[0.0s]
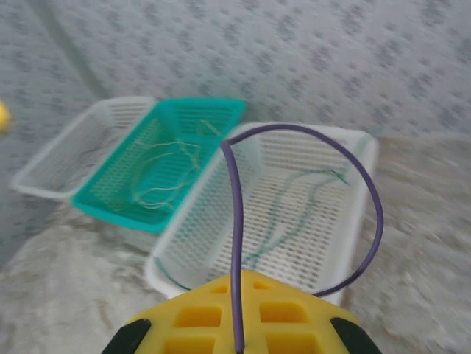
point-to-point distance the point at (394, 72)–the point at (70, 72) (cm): 81.0
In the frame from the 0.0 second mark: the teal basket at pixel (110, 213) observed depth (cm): 50.8
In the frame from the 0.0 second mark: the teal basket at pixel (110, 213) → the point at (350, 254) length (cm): 39.7
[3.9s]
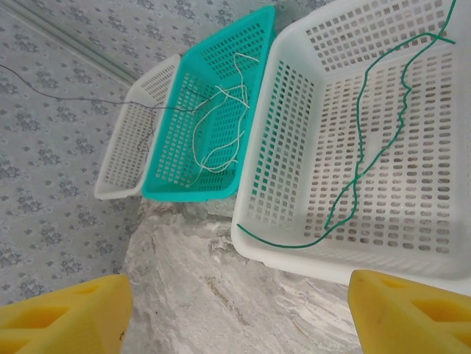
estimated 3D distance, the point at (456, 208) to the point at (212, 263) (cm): 36.7
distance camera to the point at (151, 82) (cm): 77.8
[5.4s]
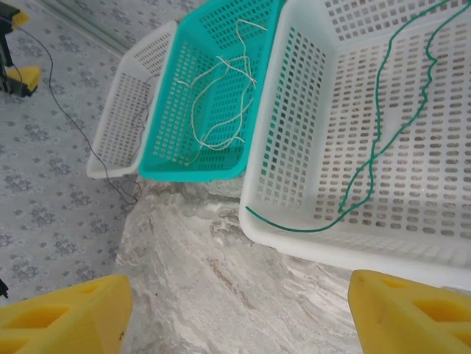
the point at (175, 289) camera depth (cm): 52.5
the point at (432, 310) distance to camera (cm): 7.2
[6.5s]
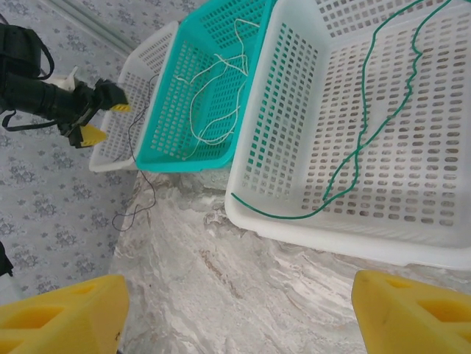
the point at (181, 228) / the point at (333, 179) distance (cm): 31.2
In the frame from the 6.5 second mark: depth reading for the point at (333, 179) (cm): 37.3
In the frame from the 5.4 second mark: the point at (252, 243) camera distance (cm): 44.6
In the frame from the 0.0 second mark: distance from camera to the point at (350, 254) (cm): 34.1
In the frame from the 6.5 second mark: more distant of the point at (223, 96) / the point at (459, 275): point at (223, 96)
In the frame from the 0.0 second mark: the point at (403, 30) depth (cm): 46.1
